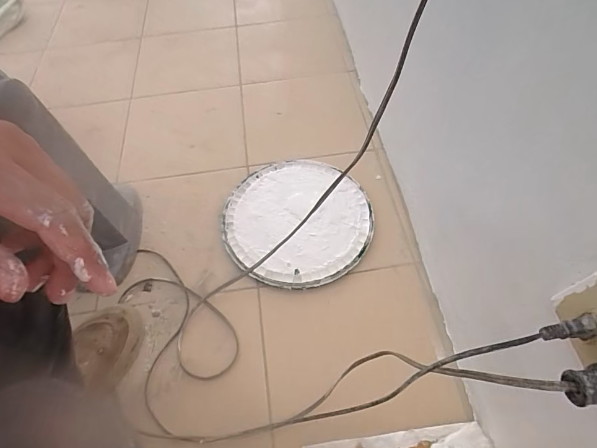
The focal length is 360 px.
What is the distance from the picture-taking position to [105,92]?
131.5 centimetres

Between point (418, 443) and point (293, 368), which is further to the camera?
point (293, 368)

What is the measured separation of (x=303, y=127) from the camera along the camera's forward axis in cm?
97.0

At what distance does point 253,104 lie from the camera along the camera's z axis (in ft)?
3.373

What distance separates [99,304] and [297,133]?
0.628 meters

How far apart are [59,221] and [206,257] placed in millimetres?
564

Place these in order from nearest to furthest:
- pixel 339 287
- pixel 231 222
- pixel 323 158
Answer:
pixel 339 287 → pixel 231 222 → pixel 323 158

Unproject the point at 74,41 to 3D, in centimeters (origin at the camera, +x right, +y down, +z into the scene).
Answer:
(-81.4, -66.3, 131.1)

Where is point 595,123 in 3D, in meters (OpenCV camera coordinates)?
(0.461, -0.156, 0.560)

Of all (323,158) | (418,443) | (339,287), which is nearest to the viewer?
(418,443)

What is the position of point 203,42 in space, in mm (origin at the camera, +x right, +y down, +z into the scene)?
(-316, -604, 1198)

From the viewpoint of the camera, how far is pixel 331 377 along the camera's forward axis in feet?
1.947

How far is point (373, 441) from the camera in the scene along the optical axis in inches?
20.98

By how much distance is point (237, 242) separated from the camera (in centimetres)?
72.3

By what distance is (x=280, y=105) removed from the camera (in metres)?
0.974

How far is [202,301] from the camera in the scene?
26.26 inches

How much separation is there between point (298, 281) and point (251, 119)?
1.861 feet

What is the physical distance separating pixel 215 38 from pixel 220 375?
110.2 centimetres

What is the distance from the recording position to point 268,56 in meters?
1.128

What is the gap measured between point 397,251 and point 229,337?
1.172 ft

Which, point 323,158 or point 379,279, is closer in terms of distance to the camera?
point 379,279

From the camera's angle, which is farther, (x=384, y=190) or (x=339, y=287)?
(x=384, y=190)

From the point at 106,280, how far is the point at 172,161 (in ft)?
2.546
